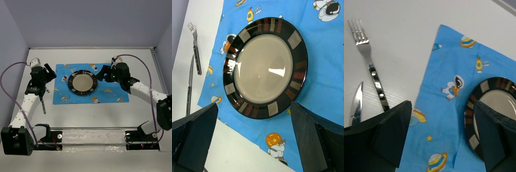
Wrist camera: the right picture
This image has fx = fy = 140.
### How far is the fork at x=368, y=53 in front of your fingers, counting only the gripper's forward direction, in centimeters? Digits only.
15.5

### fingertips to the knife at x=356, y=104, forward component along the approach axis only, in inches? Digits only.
2.5

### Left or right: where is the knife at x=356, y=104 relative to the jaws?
left

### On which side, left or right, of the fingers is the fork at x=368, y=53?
left

